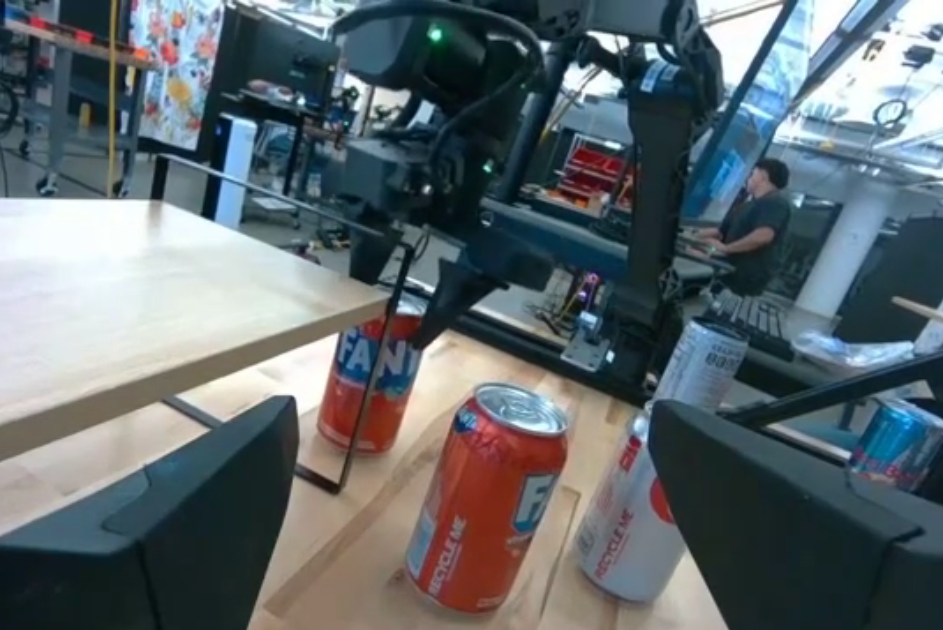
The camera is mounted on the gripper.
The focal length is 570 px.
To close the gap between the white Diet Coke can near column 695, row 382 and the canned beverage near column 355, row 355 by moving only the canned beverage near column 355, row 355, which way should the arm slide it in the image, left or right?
right
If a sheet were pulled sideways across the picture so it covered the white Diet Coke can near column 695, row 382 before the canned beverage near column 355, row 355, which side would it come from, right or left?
right
